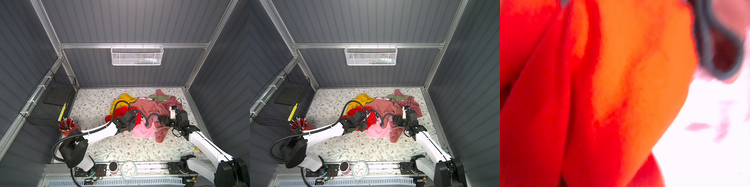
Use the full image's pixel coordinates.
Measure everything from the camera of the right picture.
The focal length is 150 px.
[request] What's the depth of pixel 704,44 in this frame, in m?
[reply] ~0.155m.
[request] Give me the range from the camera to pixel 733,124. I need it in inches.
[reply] ~7.4in.
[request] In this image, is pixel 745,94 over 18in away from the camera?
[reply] No.
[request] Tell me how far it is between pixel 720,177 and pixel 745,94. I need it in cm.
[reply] ~8.6cm.
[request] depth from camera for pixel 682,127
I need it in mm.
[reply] ~181mm.
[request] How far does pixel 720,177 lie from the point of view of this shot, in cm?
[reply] ~18.6cm.
